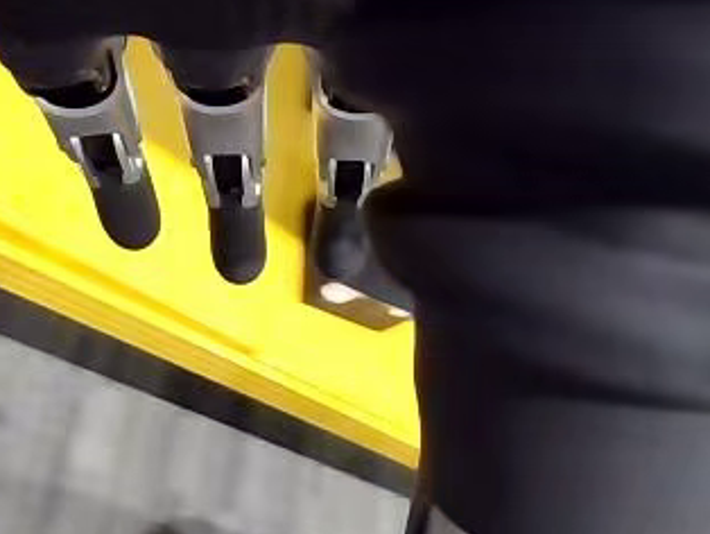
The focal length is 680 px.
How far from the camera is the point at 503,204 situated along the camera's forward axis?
0.061 metres

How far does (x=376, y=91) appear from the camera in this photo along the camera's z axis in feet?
0.214

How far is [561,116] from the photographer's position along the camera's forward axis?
0.053 meters

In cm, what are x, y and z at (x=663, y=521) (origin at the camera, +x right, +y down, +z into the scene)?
(3.1, 2.6, 6.5)

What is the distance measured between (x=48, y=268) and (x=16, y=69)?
401mm

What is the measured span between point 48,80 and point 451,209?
0.299ft

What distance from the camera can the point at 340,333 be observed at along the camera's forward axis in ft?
1.961

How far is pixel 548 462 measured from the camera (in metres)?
0.066

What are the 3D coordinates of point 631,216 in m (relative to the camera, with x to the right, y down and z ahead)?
(0.022, -0.004, 0.055)

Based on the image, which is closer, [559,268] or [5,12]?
[559,268]

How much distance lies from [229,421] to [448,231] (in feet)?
2.347

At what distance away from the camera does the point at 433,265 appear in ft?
0.213

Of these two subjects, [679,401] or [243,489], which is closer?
[679,401]

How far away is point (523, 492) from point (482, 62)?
43 millimetres

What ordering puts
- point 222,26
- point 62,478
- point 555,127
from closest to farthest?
point 555,127
point 222,26
point 62,478

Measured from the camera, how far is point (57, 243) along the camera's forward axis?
0.465 m

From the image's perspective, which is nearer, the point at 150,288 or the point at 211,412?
the point at 150,288

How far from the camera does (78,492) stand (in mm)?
608

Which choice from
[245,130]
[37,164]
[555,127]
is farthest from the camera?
[37,164]

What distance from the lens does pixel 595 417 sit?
0.063 m

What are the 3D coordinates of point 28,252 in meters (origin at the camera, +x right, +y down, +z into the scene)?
(-0.221, -0.007, 0.474)

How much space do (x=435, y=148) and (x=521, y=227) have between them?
0.011m
